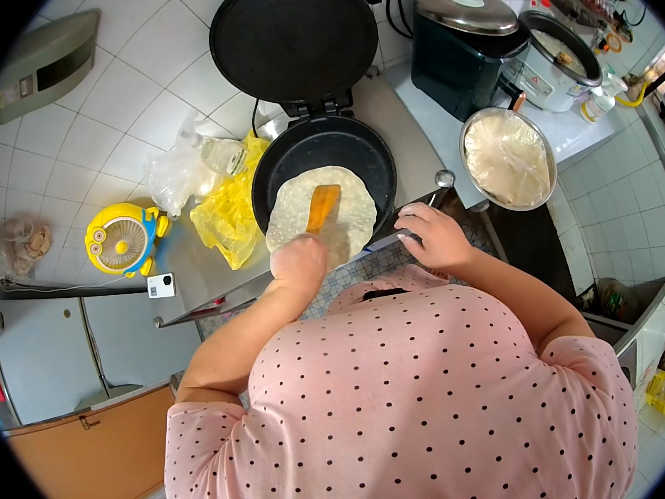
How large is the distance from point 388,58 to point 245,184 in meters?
0.52

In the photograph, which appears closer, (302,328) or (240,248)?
(302,328)

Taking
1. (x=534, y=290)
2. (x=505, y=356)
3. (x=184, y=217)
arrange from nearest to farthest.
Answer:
(x=505, y=356), (x=534, y=290), (x=184, y=217)

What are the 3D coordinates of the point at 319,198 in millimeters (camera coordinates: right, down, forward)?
(-26, -97, 487)

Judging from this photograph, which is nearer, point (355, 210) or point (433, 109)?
point (355, 210)

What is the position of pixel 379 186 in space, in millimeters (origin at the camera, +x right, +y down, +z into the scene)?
(93, -124, 493)

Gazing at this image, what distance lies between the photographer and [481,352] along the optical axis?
175 mm

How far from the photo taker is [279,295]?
1.060 feet

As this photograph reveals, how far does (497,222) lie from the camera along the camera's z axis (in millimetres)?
1071

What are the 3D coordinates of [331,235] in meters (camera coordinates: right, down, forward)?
(-0.001, -0.025, 0.472)

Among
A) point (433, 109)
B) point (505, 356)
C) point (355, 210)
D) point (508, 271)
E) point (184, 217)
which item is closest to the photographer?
point (505, 356)

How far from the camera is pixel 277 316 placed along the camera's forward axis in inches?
12.48

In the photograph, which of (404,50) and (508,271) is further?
(404,50)

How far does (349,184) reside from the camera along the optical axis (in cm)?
49.9

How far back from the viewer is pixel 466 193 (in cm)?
53.6

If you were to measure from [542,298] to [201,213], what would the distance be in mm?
700

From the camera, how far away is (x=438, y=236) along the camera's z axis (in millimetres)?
341

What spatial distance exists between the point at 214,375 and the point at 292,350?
14.1 centimetres

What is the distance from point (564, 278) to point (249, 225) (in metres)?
1.47

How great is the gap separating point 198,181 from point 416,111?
0.57 meters

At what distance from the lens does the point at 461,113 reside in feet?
1.67

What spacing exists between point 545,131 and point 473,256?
54.0cm

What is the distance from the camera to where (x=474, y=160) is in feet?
1.53
